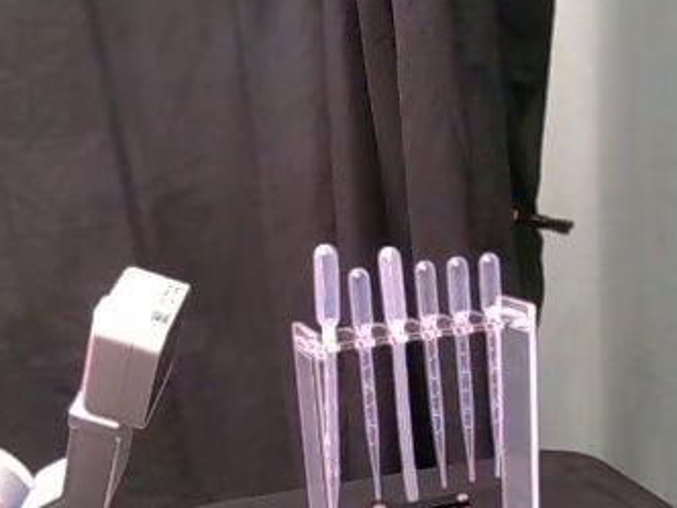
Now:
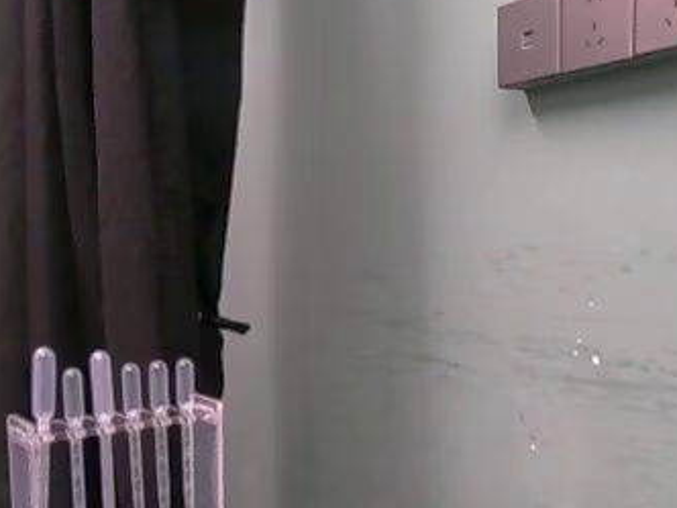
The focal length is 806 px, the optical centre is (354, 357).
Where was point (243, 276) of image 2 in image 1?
[567, 170]
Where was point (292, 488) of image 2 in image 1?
[622, 406]
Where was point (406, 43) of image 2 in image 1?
out of view
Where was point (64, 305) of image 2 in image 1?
[369, 208]
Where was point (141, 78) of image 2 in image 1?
out of view
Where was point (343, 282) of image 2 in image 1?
out of view
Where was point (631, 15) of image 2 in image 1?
out of view
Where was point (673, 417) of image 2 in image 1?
out of view
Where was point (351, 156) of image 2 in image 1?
out of view
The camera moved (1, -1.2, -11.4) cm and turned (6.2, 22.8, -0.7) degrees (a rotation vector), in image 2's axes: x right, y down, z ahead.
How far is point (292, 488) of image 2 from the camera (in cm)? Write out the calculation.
Match in image 1: (622, 406)
Lens distortion: small
Without the rotation = (622, 406) rotated by (-6.2, -22.8, 0.7) degrees = (292, 492)
Parallax in y = 492 - 488 = 4 px, too small to triangulate
Depth ≈ 144.2 cm
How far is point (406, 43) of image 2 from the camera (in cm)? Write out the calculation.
Match in image 1: out of view, so can't triangulate
Depth ≈ 108.7 cm
